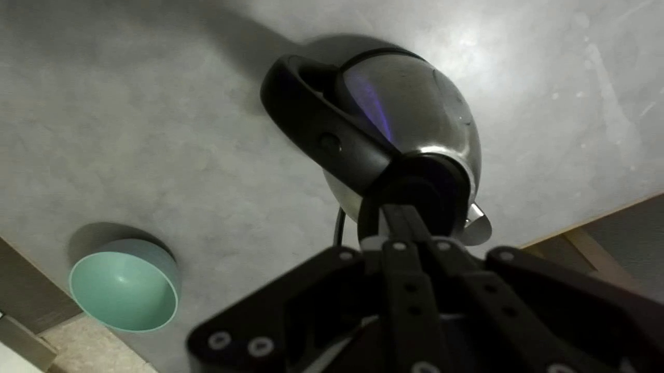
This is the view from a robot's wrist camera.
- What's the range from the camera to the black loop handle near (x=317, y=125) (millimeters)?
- 262 mm, roughly.
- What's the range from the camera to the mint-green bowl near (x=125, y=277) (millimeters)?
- 578 mm, roughly.
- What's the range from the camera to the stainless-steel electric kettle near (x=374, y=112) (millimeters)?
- 303 mm, roughly.
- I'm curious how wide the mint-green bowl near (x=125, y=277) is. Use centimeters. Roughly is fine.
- 15 cm, roughly.
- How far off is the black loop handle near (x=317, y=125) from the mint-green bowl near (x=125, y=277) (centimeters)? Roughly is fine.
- Just about 47 cm.
